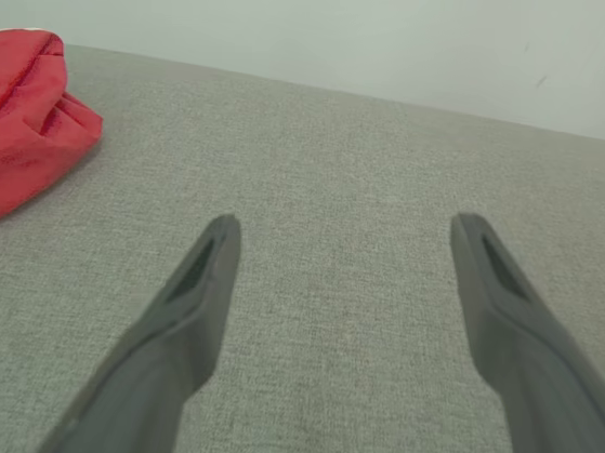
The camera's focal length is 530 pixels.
What depth would a depth sensor at the camera report for pixel (424, 65), in centimeters? Roughly is fine.
=> about 61 cm
Tell me if pixel (312, 397) is farther away than pixel (167, 109).
=> no
Can you tell if pixel (146, 431) is closer to the camera than pixel (263, 186)?
=> yes
does pixel (407, 319) exceed 12 cm in distance from the camera
=> yes
What's the distance from my viewpoint to pixel (533, 408), in centimeters? Roughly is fine.
=> about 7 cm
Using depth, how far is pixel (312, 397) from pixel (533, 408), in centimeters? Roughly is fine.
=> about 15 cm
